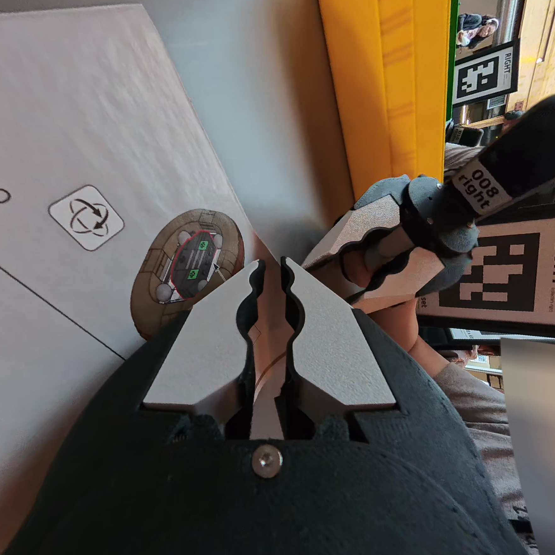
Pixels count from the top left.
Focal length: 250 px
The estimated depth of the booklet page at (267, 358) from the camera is 16.8cm.
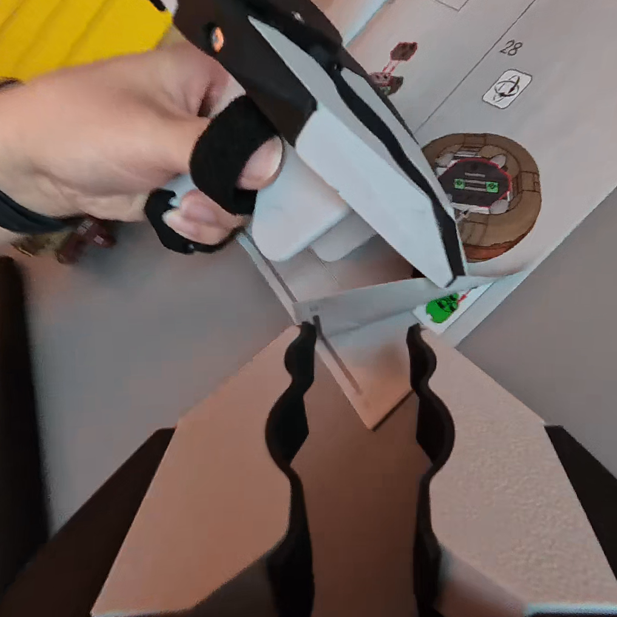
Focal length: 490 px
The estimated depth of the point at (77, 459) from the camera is 30.4cm.
